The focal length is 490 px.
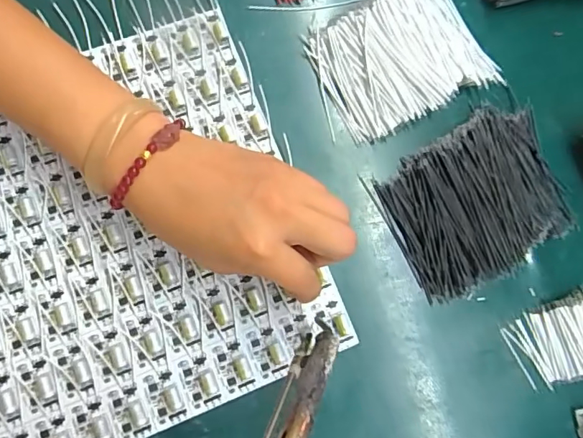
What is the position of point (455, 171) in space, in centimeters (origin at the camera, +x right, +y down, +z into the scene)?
(10.5, -3.2, 33.1)

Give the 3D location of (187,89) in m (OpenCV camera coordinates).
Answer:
(-0.072, -0.089, 0.323)

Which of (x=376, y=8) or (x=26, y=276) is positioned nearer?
(x=26, y=276)

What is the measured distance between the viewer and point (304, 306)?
32.2 cm

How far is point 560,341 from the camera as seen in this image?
1.118ft

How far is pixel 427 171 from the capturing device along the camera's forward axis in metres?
0.334

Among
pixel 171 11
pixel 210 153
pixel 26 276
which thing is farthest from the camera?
pixel 171 11

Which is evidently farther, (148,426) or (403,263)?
(403,263)

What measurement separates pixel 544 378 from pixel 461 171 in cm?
14.1

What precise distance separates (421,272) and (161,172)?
0.184m

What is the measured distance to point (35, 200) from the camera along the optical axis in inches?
11.75

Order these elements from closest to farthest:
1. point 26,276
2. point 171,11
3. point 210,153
point 210,153
point 26,276
point 171,11

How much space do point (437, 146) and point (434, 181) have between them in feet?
0.077

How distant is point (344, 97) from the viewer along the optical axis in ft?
1.113

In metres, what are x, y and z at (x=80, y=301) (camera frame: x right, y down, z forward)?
(-0.131, 0.051, 0.299)

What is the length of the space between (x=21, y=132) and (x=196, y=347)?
7.05 inches

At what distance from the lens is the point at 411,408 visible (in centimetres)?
33.1

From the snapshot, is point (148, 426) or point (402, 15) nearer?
point (148, 426)

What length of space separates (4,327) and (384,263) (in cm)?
24.2

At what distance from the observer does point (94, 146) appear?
25.4cm

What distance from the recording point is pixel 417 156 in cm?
33.7

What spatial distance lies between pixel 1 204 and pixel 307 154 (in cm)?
20.1

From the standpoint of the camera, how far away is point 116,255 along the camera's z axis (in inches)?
11.98
